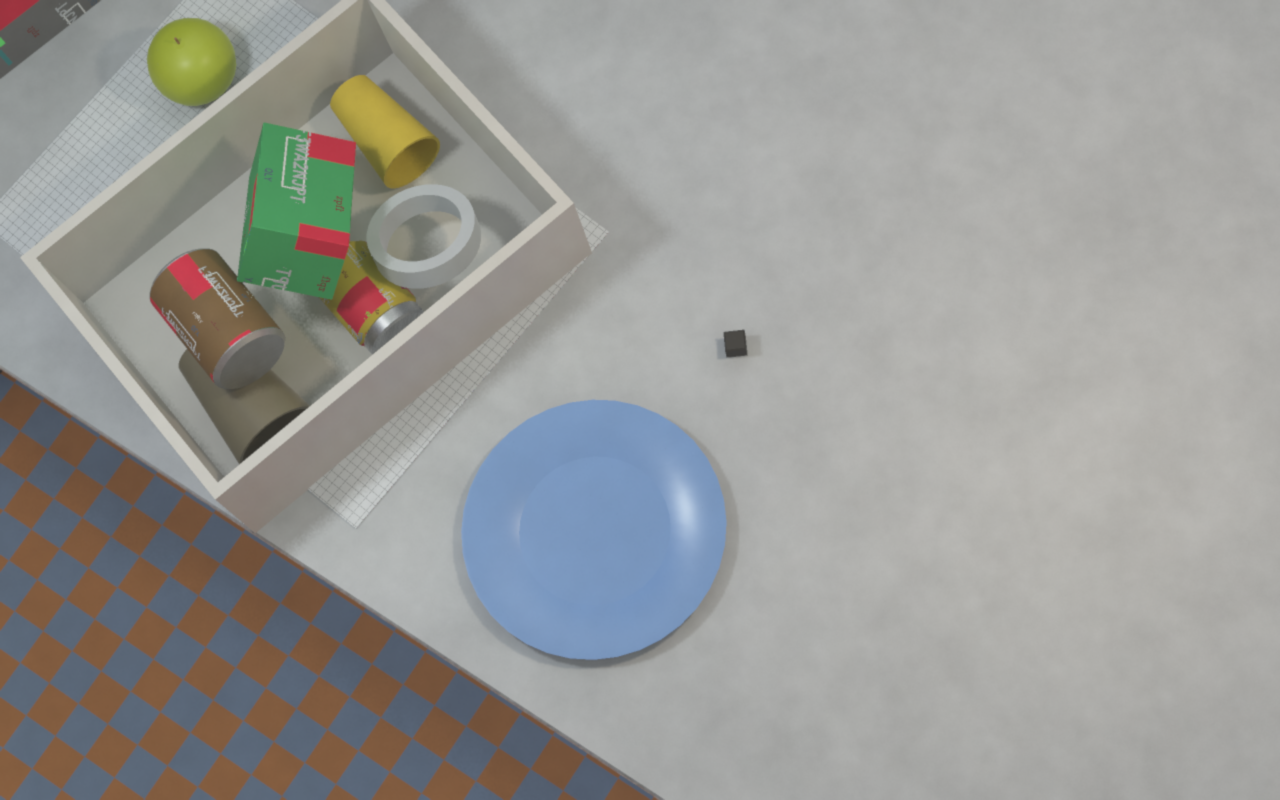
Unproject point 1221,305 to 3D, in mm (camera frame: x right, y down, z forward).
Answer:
(515, -84, 1889)

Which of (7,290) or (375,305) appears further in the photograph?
(7,290)

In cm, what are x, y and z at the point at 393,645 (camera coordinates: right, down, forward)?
(-30.2, 30.1, 261.4)

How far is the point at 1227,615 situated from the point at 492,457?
2.137ft

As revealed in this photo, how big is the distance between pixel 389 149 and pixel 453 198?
0.275 ft

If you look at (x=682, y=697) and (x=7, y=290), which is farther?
(x=7, y=290)

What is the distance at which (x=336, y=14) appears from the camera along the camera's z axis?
1.941m

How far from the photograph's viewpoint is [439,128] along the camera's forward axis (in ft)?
6.644

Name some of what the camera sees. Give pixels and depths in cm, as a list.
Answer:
- box [297, 211]: 184.5 cm

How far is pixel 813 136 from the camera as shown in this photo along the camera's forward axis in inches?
78.03

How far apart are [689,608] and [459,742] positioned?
80.2 centimetres

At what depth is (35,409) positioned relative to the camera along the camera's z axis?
108.78 inches

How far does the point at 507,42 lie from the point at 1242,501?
80.5cm

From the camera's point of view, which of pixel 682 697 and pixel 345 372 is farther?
pixel 345 372

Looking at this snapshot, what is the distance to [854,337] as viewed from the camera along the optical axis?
6.294ft

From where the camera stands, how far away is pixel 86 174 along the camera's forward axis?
2.054 m

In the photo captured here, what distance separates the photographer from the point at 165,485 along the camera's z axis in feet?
8.894

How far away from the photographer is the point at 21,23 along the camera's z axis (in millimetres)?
2056
